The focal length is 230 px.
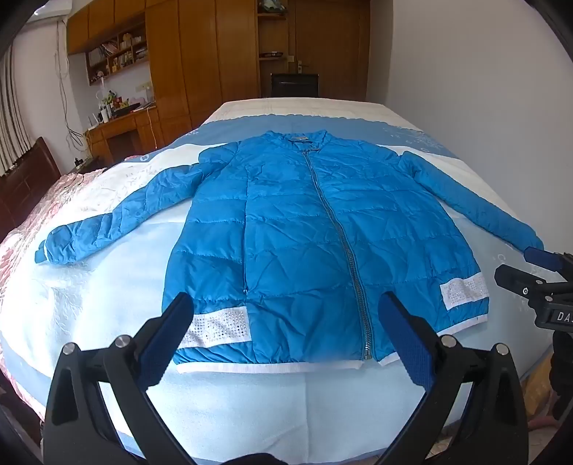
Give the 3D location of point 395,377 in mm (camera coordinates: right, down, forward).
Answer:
(114, 152, 177)

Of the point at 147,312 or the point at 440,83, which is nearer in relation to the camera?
the point at 147,312

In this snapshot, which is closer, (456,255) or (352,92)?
(456,255)

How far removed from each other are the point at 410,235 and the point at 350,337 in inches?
7.05

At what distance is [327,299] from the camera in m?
0.221

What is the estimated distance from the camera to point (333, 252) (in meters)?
0.265

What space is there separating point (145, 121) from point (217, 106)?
0.845m

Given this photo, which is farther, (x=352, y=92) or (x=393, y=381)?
(x=352, y=92)

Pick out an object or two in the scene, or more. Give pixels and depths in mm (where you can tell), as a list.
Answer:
- blue quilted zip jacket [303,227]: 301 mm
- bed [249,406]: 166 mm
- desk [121,129]: 1857 mm
- wall [468,66]

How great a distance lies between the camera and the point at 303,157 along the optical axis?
1.619 ft

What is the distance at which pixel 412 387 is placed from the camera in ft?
0.542

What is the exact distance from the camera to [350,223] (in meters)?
0.305

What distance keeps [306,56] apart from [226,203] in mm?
2699

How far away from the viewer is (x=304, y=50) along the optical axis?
2.004 metres

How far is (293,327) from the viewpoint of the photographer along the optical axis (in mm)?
200

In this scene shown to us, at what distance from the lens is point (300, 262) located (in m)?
0.257

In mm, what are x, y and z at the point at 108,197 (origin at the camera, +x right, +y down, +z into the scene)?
(-455, -90, 436)

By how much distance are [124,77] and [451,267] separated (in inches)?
139.60
